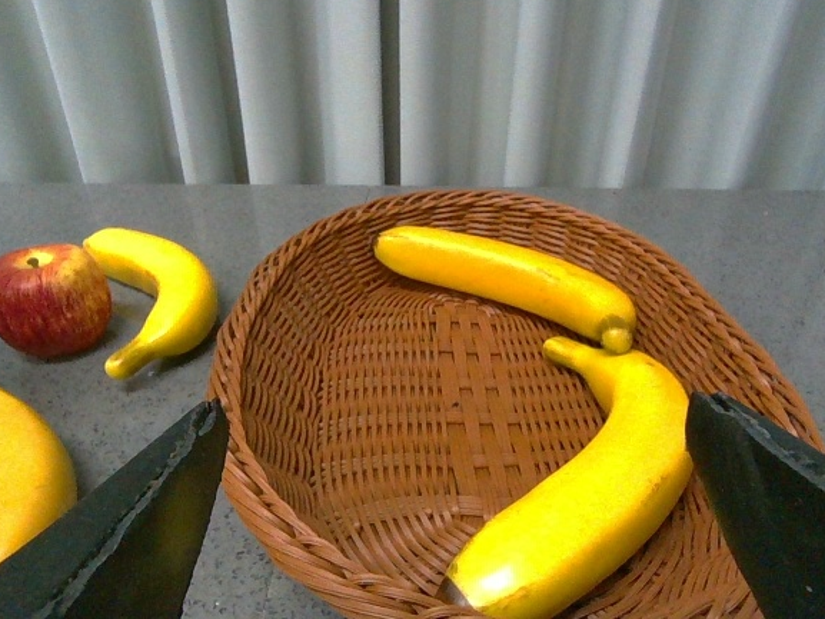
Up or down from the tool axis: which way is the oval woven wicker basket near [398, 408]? down
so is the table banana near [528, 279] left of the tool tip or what no
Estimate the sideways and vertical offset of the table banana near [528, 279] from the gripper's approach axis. 0.077 m to the right; 0.111 m down
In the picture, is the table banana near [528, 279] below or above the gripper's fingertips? above
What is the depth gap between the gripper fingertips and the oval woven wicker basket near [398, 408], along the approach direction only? 0.160 m
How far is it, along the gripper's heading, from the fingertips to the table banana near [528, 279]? 0.241 m
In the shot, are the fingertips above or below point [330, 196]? below
